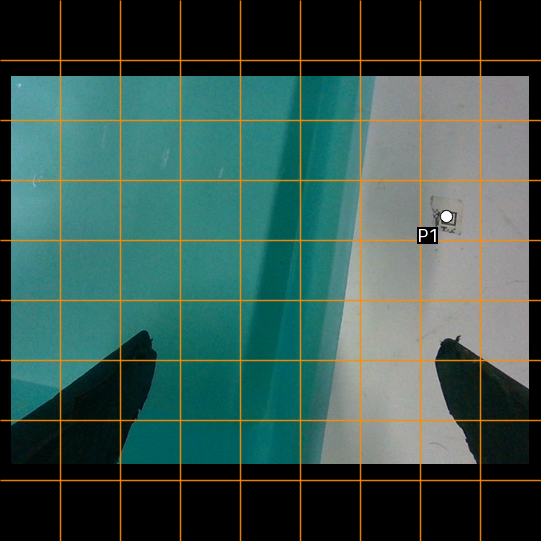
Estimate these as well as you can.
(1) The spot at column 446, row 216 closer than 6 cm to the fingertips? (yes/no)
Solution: No
